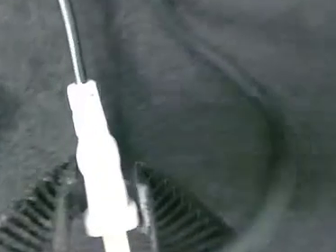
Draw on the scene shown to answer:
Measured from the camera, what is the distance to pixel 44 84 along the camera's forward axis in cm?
11.6

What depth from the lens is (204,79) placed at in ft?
0.386

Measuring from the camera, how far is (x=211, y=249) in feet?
0.300

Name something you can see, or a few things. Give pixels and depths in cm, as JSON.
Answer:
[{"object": "held plug", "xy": [100, 170], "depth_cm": 11.1}]

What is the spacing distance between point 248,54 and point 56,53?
5.4cm

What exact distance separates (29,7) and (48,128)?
0.117 feet

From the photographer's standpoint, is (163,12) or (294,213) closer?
(163,12)

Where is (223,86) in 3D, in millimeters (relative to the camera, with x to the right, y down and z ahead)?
(16, -11, 119)

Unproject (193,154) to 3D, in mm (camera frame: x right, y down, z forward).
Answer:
(8, 9, 128)

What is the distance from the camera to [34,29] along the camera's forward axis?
10.9 centimetres

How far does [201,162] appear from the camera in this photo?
12.9 cm

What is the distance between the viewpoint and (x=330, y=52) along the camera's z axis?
0.116 meters

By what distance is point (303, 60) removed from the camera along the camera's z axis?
0.383ft

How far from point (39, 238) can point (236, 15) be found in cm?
7.5

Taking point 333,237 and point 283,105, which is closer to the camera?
point 283,105

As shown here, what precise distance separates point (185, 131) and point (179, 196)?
2.2 centimetres

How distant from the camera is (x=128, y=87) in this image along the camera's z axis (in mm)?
117

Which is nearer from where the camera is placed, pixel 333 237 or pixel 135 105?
pixel 135 105
